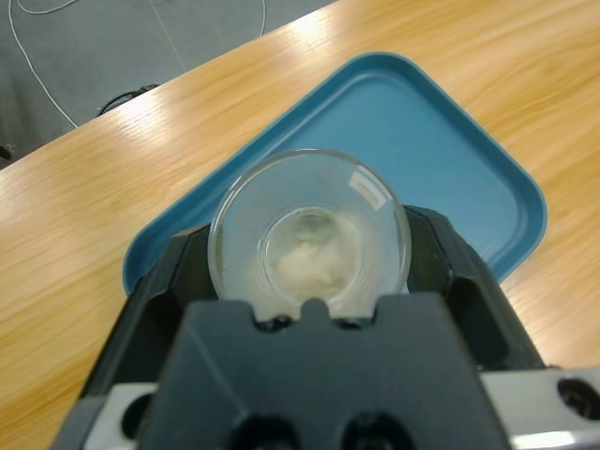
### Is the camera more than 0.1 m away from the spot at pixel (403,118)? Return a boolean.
true

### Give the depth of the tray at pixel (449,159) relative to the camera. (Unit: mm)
182 mm

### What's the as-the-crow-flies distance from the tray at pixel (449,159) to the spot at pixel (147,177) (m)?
0.200 m

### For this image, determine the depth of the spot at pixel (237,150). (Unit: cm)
18.8 cm

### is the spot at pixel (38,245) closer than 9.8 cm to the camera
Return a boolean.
false

